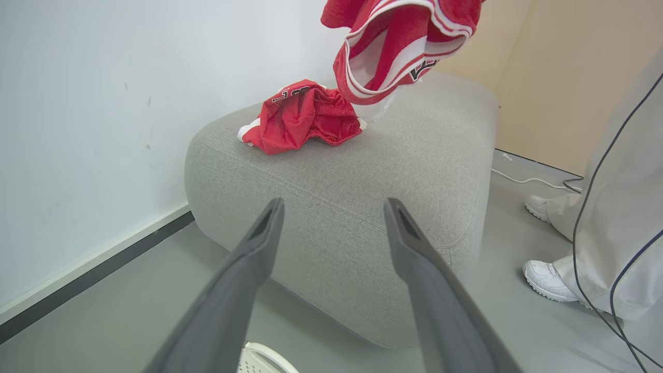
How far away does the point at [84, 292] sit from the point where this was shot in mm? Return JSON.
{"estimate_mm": 511}
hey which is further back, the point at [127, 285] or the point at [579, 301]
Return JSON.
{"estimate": "point at [579, 301]"}
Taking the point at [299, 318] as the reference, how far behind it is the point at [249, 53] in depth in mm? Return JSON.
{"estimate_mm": 117}
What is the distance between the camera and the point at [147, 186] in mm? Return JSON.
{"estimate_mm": 576}
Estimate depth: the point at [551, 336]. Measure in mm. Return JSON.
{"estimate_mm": 563}
